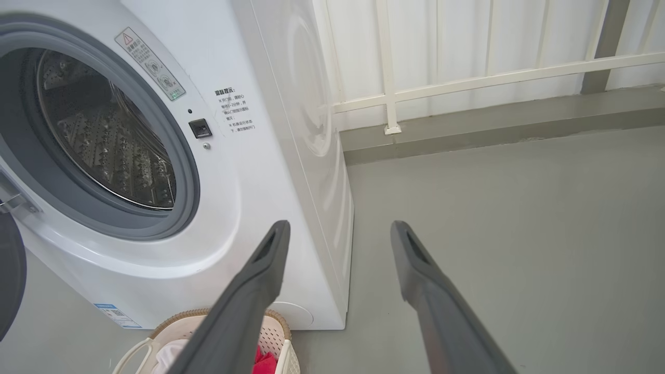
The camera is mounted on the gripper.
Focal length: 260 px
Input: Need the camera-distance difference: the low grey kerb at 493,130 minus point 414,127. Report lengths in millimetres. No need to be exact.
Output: -193 millimetres
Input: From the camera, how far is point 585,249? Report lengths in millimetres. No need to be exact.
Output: 607 millimetres
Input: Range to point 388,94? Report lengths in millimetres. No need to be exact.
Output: 1164 millimetres
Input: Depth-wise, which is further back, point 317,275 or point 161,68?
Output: Point 317,275
